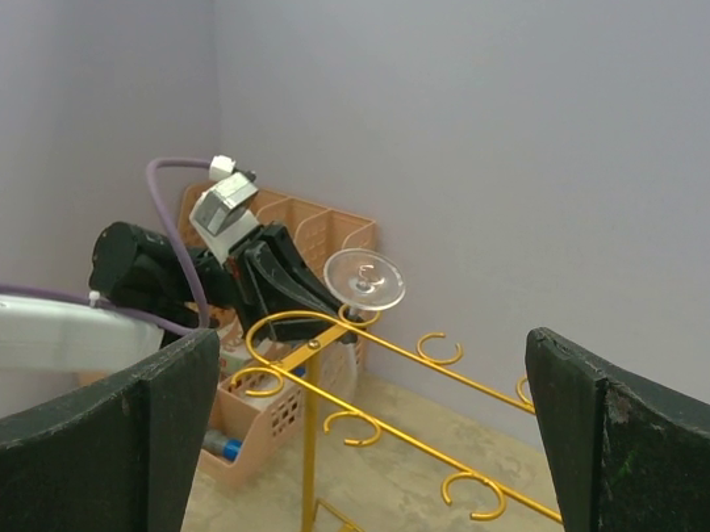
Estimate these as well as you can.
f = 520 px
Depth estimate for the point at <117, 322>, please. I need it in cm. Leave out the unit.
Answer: 44.4
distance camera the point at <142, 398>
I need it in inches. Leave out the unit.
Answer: 4.0
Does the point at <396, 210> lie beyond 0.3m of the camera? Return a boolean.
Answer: True
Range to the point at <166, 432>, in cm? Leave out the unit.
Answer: 11.3
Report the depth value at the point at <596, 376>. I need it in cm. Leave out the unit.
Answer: 10.2
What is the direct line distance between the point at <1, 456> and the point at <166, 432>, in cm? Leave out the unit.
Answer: 5.0
